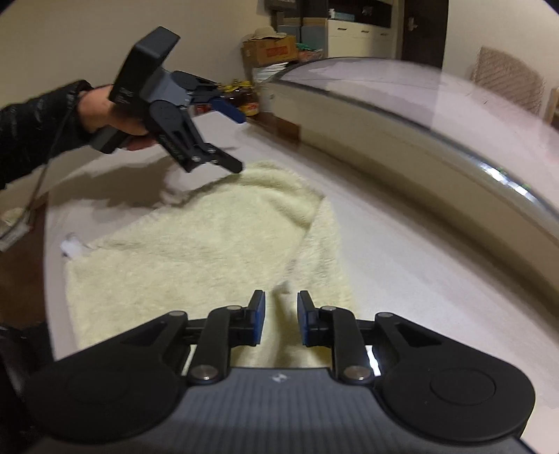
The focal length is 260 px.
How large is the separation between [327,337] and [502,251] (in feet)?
0.84

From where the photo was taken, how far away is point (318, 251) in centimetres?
22.5

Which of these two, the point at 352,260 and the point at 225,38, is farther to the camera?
the point at 225,38

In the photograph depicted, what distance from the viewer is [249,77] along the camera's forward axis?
6.407 ft

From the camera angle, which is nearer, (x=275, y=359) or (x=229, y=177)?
(x=275, y=359)

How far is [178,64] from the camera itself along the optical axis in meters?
1.56

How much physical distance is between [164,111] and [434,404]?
298mm

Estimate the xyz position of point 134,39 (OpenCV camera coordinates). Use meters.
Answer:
(-1.081, -1.442, 1.217)

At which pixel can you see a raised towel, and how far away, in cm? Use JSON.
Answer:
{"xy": [210, 251], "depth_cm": 23.4}

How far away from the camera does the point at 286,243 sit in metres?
0.24

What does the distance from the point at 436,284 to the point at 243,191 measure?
23.1 cm

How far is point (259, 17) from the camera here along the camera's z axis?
1.66 meters

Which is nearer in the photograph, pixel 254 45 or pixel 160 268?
pixel 160 268

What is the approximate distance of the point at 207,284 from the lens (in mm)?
209

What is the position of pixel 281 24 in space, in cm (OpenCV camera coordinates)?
(-1.7, -202.7, 182.8)

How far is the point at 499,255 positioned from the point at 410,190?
13.7cm

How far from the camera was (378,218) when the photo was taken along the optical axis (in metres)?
0.27

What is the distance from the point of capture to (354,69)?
440 mm
